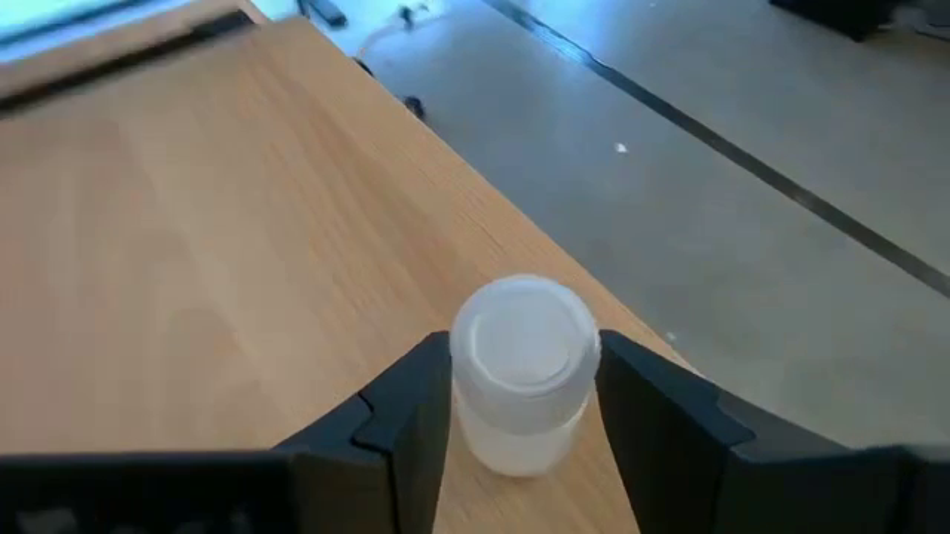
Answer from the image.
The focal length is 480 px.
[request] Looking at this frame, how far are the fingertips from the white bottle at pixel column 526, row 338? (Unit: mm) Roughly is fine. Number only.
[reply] 13
